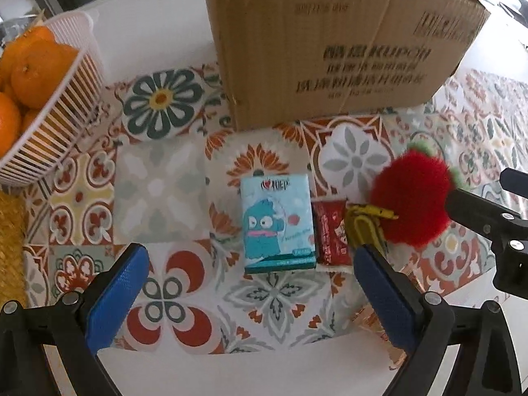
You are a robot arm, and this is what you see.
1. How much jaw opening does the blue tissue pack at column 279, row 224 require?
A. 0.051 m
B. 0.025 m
A
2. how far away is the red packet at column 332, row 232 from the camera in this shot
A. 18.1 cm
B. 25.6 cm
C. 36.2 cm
A
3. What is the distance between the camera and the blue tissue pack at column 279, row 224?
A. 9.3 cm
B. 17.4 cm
B
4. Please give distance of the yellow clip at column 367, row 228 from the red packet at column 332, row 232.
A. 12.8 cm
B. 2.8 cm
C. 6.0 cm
B
